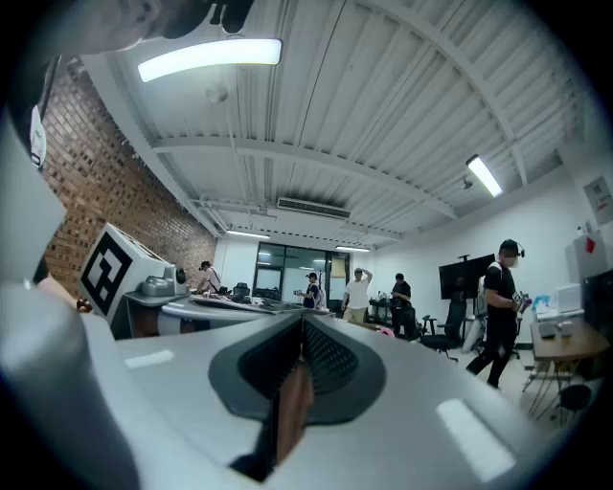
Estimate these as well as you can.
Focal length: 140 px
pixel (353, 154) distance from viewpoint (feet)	6.5
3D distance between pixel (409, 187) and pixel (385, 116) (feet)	4.7
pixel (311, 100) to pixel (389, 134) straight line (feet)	3.6
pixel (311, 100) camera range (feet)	4.4
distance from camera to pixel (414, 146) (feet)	5.3
